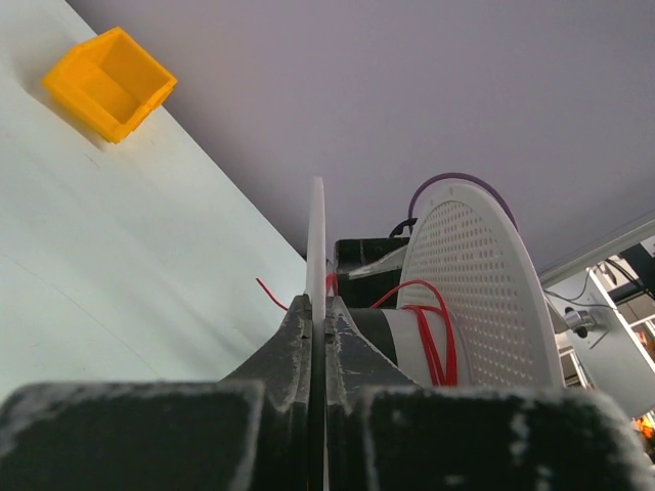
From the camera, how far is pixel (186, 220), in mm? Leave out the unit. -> 703
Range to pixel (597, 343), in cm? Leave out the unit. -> 102.4
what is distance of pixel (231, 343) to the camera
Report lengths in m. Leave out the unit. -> 0.636
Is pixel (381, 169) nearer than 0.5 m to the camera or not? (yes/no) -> No.
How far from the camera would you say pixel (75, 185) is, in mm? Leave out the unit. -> 573
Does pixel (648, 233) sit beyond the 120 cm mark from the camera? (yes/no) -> No.
